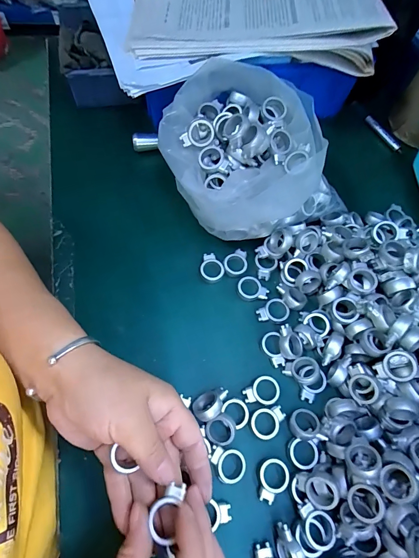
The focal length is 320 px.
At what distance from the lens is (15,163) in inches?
54.33

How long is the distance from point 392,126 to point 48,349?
1.682ft

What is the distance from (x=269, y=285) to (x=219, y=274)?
0.057 meters

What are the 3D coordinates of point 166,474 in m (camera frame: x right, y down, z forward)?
(-0.029, 0.133, 0.219)

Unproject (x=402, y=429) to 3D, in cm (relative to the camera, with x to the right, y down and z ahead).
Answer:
(16.4, 12.8, 27.3)

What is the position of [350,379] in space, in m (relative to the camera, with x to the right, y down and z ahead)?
(0.129, 0.093, 0.296)

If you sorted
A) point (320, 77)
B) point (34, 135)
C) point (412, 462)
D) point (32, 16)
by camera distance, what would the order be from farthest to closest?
point (32, 16) > point (34, 135) > point (320, 77) > point (412, 462)

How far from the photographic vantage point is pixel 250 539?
0.260m

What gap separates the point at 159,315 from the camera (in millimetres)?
339

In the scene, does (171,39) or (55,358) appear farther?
(171,39)

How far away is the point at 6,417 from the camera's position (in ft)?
0.650

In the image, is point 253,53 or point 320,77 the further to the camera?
point 320,77

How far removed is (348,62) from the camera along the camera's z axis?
14.20 inches

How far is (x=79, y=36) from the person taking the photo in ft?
1.312

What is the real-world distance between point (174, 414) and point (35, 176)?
4.724 ft

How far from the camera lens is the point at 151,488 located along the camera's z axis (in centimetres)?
22.6

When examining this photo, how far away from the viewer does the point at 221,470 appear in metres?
0.269

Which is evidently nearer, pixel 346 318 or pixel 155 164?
pixel 346 318

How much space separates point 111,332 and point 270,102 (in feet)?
0.926

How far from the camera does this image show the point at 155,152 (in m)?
0.419

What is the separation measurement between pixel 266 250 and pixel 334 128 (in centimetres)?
23.4

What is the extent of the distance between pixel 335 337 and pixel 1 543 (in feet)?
0.944

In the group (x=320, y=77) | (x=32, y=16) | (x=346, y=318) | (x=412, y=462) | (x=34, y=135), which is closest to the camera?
(x=412, y=462)
